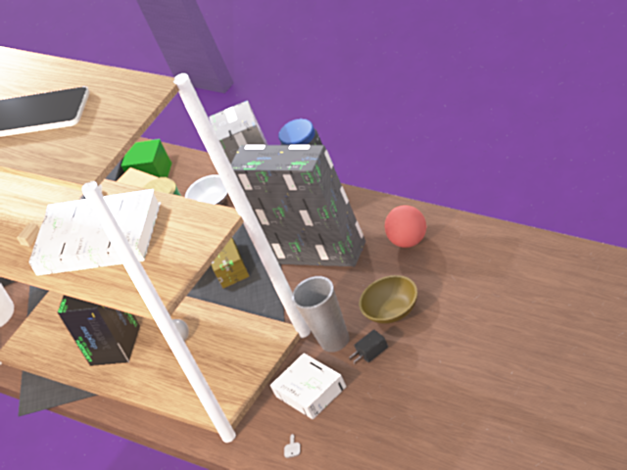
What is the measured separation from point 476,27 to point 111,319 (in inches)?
74.21

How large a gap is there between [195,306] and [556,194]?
126.5cm

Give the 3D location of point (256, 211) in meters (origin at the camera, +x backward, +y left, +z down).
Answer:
(-2.893, 0.091, -0.038)

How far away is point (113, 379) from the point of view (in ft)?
9.49

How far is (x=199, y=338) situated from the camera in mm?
2895

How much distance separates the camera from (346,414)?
269.5cm

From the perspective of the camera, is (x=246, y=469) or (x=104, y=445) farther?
(x=104, y=445)

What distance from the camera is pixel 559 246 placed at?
2.80 meters

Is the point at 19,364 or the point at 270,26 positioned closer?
the point at 19,364

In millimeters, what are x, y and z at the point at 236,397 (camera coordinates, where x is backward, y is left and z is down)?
(-2776, 118, 248)

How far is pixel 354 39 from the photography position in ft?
15.12

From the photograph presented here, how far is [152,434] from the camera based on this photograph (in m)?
2.80

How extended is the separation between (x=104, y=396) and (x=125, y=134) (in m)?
0.59

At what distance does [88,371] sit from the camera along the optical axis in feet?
9.59

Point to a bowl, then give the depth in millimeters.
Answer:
(209,190), 3165 millimeters

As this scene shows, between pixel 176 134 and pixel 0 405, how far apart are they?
2.910 ft

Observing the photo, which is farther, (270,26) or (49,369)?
(270,26)

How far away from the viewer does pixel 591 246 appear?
109.38 inches
